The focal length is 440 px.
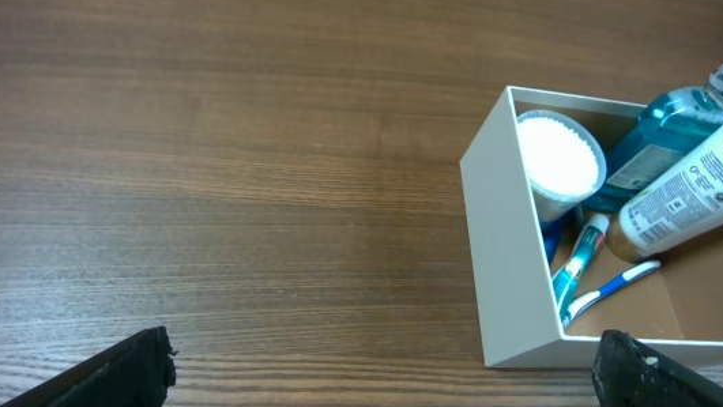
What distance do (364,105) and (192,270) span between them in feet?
0.699

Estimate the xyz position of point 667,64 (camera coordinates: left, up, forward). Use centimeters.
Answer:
(-39.3, 17.8, 53.9)

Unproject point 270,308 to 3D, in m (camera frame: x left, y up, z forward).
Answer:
(0.065, -0.075, 0.320)

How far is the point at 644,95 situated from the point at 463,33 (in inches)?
9.00

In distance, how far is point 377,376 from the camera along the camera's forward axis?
309 mm

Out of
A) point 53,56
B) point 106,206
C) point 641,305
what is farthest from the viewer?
point 53,56

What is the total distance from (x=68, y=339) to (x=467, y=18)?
492 mm

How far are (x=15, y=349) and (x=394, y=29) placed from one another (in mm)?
428

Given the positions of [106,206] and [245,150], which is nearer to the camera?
[106,206]

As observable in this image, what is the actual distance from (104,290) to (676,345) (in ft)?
1.183

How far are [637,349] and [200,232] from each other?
312 mm

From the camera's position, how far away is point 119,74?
1.303ft

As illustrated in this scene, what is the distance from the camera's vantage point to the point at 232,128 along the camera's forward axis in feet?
1.271

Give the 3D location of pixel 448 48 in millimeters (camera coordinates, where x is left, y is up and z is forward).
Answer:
(-97, 172, 483)

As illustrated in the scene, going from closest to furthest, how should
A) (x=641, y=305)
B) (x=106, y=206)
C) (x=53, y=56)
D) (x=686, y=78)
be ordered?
(x=106, y=206)
(x=641, y=305)
(x=53, y=56)
(x=686, y=78)

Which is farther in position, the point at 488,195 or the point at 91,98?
the point at 91,98

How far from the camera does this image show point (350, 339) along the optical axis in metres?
0.318

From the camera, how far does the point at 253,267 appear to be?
1.089 ft

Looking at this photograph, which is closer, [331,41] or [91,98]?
[91,98]

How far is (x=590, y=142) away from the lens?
13.18 inches

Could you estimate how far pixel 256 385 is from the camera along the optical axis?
0.295 metres

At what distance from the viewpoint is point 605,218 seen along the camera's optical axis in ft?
1.246

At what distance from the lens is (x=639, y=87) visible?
507mm
